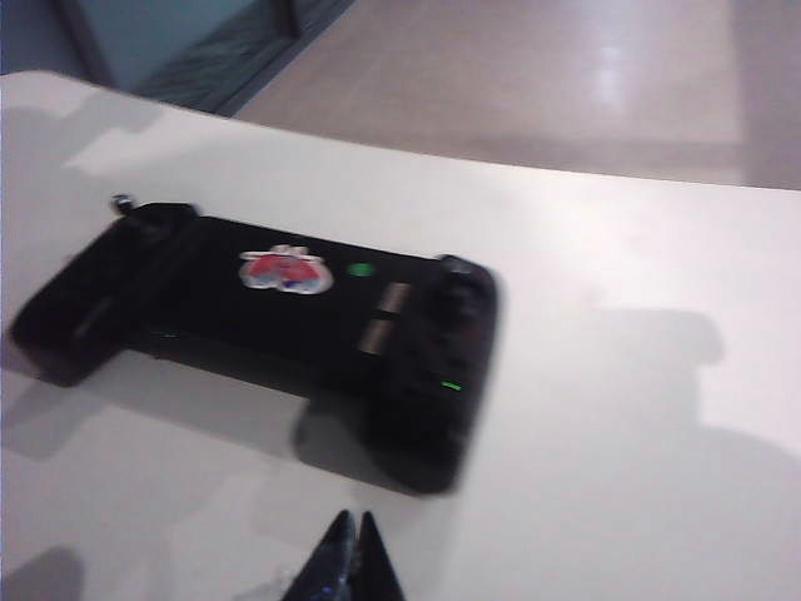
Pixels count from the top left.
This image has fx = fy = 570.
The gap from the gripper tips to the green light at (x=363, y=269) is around 20 cm.
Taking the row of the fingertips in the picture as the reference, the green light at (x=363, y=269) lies above it.
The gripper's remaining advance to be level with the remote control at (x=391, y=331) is 14 cm.
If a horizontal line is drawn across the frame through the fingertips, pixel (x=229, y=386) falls above it.
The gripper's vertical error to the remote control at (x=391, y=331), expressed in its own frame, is 6 cm down.
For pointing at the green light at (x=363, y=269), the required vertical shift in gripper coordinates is down.
